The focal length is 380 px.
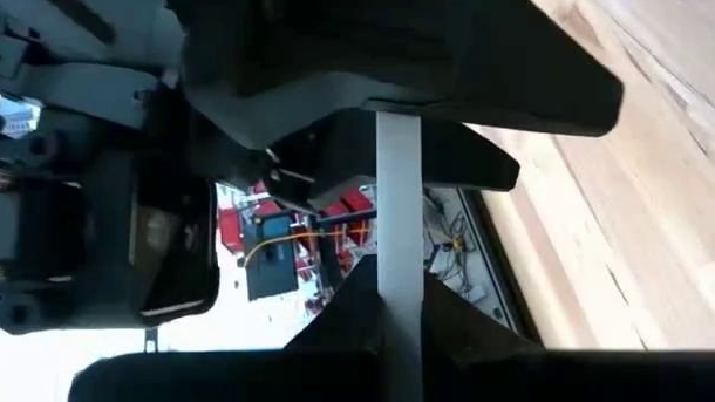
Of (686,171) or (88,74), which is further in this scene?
(686,171)

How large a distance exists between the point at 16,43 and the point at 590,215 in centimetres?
30.9

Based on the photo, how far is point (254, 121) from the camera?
0.286 feet

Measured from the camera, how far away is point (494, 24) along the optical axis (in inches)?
3.15

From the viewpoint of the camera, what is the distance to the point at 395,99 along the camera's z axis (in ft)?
0.267

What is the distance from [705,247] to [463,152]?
0.148 meters

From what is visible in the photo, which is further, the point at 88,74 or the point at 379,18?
the point at 88,74

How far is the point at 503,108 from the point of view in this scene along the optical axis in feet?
0.262

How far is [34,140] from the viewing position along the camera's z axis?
0.101 meters

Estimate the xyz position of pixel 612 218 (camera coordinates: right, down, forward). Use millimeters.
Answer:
(166, 11, 243)

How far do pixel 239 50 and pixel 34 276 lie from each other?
0.264 feet

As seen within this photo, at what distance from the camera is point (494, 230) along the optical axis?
409 mm

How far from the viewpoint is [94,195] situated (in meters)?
0.109

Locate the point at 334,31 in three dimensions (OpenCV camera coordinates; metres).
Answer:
(-0.005, -0.036, 0.080)

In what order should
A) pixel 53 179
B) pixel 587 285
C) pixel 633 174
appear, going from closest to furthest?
1. pixel 53 179
2. pixel 633 174
3. pixel 587 285

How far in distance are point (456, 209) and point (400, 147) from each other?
1.195 ft

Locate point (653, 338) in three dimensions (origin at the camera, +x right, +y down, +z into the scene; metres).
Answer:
(0.183, 0.085, 0.229)

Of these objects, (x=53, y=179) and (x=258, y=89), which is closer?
(x=258, y=89)

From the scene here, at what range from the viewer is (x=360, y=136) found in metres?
0.151

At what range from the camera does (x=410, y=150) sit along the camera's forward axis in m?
0.086

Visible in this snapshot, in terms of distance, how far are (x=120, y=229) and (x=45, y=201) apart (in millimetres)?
18

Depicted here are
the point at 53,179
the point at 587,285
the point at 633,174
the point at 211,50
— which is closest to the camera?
the point at 211,50

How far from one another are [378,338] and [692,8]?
21.6 cm
